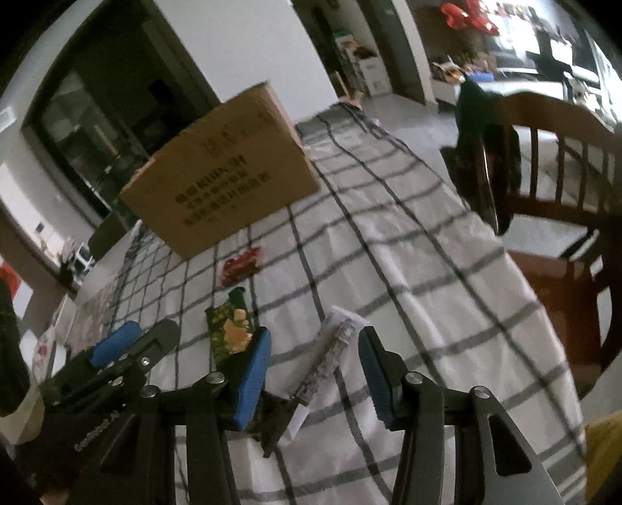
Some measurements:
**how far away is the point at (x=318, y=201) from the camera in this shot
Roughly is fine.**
Around 28 centimeters.

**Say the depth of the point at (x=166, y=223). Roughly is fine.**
About 28 centimeters.

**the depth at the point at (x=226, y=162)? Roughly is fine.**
I'd say 24 centimeters.

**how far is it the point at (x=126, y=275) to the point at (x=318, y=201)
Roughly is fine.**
About 50 centimeters.

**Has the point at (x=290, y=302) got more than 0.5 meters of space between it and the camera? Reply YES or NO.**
NO

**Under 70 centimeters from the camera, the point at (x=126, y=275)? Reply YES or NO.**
YES

